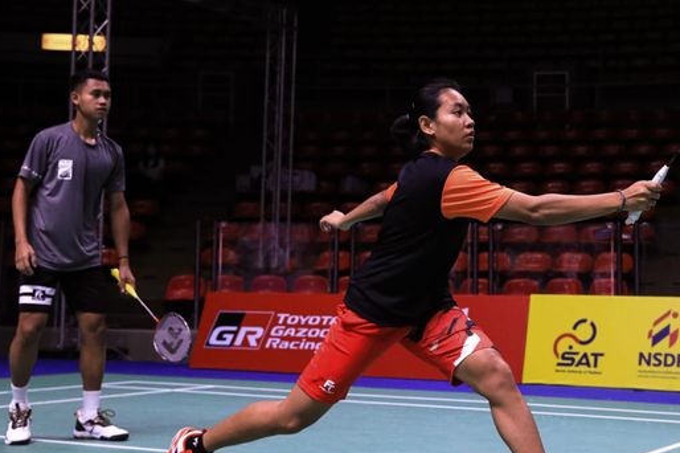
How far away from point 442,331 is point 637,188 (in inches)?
38.5

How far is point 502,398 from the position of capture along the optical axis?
409cm

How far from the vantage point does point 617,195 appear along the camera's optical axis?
151 inches

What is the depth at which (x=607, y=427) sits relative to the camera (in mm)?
7392

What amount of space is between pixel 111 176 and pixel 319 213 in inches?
408

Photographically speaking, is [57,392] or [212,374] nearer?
[57,392]

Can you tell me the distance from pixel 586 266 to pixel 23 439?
271 inches

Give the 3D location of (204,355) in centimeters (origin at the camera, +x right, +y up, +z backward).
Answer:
(-150, -142, -1233)

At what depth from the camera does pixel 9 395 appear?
29.1ft

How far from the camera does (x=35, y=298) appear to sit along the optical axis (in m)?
6.34

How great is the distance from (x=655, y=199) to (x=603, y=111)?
16.2 m

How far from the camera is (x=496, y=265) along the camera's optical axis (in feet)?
39.0

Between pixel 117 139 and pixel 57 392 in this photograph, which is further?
pixel 117 139

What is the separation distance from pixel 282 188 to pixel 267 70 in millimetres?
1893

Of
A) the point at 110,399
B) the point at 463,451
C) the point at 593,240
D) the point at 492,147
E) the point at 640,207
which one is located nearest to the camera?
the point at 640,207

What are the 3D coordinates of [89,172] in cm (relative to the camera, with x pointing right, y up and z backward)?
(-147, 32, -659)

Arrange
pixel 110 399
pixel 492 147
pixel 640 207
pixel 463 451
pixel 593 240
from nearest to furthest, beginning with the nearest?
pixel 640 207, pixel 463 451, pixel 110 399, pixel 593 240, pixel 492 147

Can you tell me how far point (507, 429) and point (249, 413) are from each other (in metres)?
1.06

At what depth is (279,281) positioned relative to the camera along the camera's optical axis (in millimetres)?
12708

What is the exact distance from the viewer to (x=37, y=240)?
255 inches

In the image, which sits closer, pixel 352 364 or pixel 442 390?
pixel 352 364

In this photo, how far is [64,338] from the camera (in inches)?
510

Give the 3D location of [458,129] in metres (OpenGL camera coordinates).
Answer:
(0.46, 0.37, -4.25)
